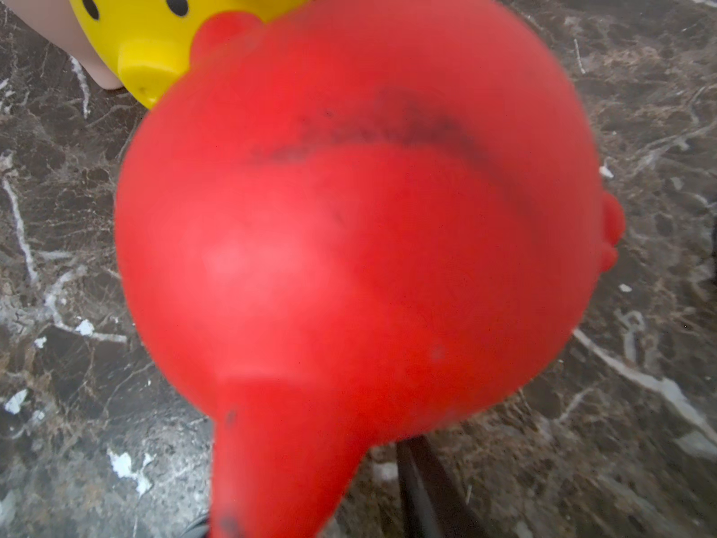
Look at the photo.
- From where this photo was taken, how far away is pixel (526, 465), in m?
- 0.114 m
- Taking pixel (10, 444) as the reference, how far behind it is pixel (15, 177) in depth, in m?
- 0.053 m
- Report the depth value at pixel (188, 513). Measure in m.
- 0.113 m
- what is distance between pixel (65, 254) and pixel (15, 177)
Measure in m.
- 0.075 m
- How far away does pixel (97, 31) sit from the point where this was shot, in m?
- 0.117 m
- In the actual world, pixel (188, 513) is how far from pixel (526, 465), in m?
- 0.129 m
